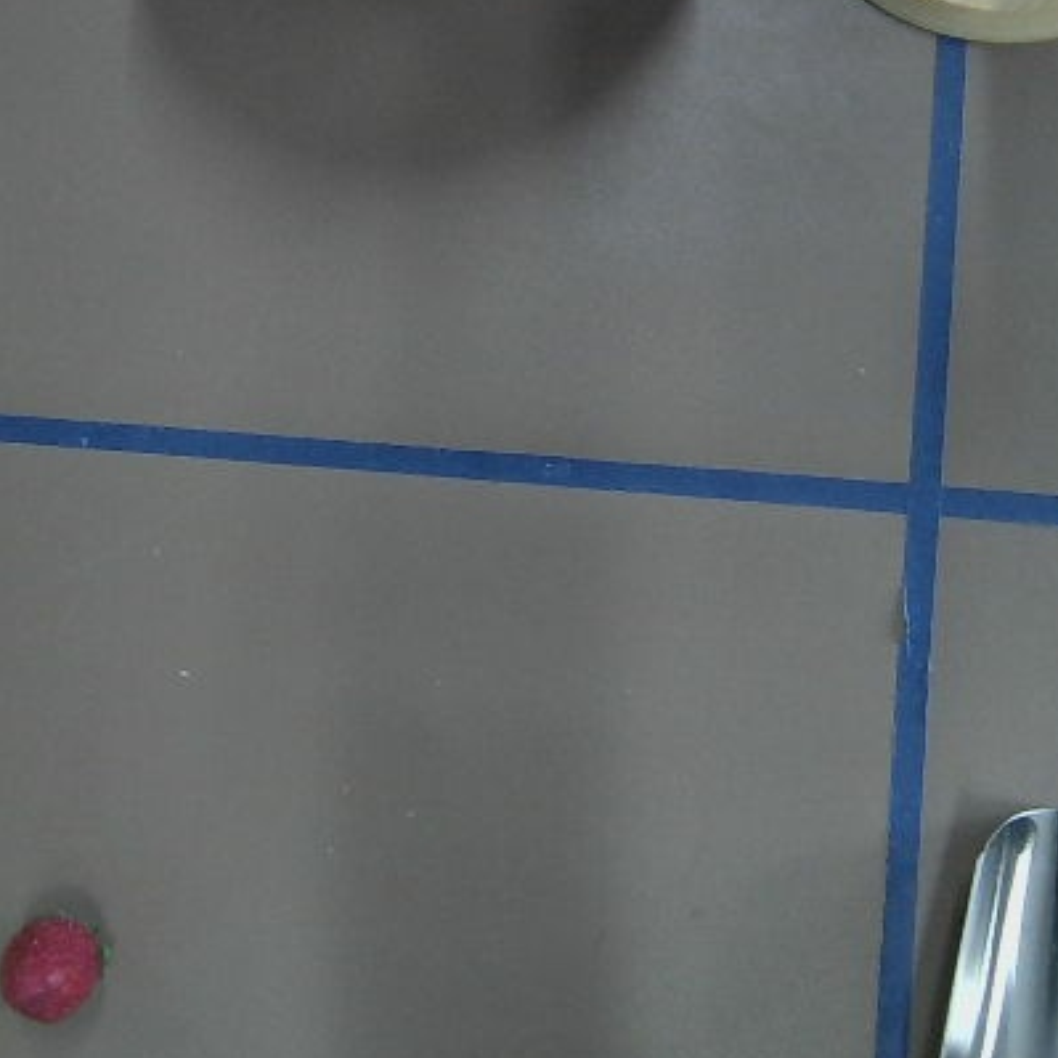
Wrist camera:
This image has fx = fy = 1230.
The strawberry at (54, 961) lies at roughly 38.7 cm from the camera.
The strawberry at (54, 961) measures 2.9 cm across.
